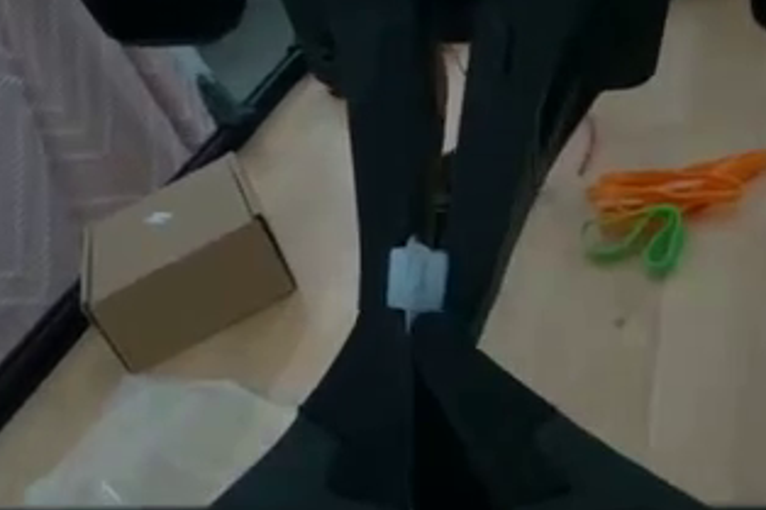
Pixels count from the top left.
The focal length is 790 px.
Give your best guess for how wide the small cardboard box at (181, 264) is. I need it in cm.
10.4 cm, roughly.

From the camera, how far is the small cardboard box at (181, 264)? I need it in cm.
The small cardboard box at (181, 264) sits about 41.2 cm away.

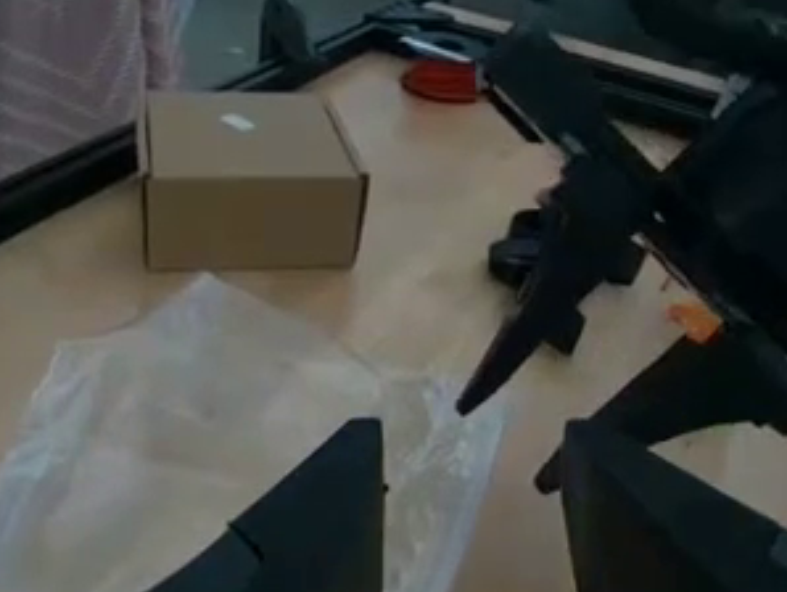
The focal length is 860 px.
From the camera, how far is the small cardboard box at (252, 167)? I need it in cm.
The small cardboard box at (252, 167) sits about 39.8 cm away.

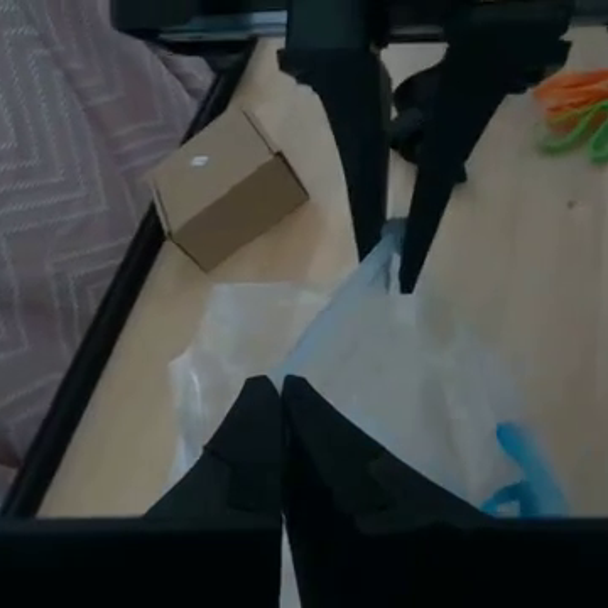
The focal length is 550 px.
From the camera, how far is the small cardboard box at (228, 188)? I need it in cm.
The small cardboard box at (228, 188) sits about 40.2 cm away.

